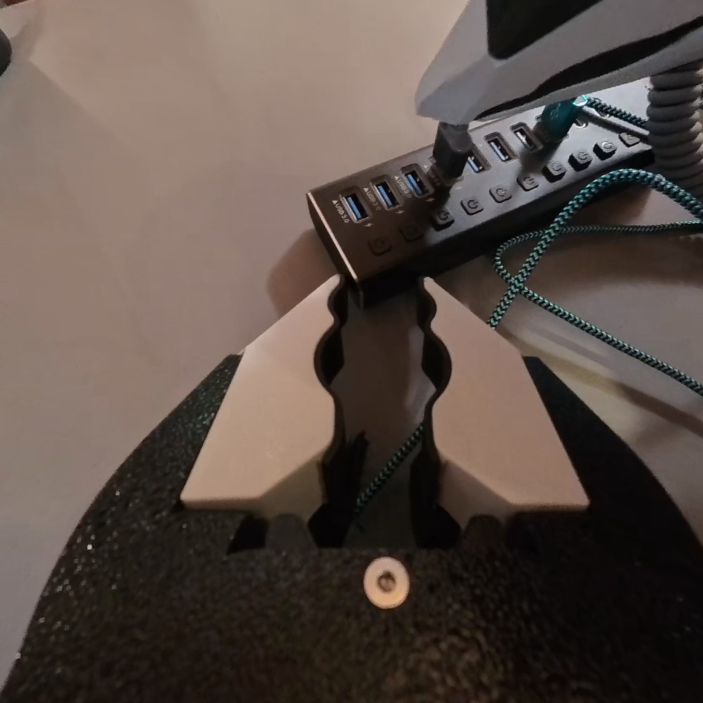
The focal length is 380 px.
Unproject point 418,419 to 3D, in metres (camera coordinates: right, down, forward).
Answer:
(0.026, 0.024, 0.145)

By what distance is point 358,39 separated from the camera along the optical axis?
0.660 feet

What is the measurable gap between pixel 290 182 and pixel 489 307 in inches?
4.25

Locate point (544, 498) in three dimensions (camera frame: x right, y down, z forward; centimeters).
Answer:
(3.3, 2.4, 6.4)

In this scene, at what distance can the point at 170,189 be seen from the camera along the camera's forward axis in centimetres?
17.7

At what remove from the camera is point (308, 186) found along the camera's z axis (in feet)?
0.575

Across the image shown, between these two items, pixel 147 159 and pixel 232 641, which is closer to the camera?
pixel 232 641

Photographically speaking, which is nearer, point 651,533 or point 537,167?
point 651,533

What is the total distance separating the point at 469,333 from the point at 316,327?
4.1cm

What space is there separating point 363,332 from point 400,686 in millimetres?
119

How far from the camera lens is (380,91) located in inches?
7.49

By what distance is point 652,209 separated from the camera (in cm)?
16.5

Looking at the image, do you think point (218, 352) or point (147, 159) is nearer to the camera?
point (218, 352)

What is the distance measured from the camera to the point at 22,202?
17.7 cm

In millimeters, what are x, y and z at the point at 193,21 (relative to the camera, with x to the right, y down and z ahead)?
(-88, -188, 207)

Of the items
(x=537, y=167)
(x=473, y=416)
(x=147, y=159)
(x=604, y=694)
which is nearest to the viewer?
(x=604, y=694)

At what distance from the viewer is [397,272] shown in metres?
0.141

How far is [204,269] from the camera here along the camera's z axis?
6.51 inches

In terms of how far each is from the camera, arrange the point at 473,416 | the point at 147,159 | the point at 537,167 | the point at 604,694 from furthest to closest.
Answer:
1. the point at 147,159
2. the point at 537,167
3. the point at 473,416
4. the point at 604,694

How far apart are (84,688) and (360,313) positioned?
12.7cm

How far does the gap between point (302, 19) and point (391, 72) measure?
0.212 ft

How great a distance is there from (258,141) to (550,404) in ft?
0.587

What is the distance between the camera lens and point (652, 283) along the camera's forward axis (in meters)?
0.156
